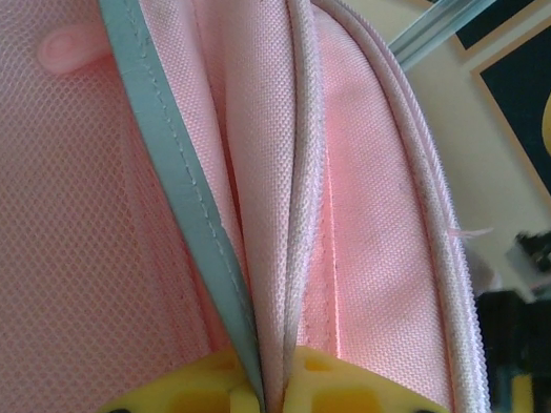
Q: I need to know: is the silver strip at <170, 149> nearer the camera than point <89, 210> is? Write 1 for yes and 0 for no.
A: 1
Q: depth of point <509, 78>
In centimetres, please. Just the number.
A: 63.0
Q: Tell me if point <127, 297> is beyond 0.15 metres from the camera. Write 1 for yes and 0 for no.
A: 0
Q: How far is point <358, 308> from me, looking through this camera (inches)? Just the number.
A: 4.0
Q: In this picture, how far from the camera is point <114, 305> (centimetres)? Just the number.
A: 11.4
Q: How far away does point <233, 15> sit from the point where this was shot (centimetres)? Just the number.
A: 10.0
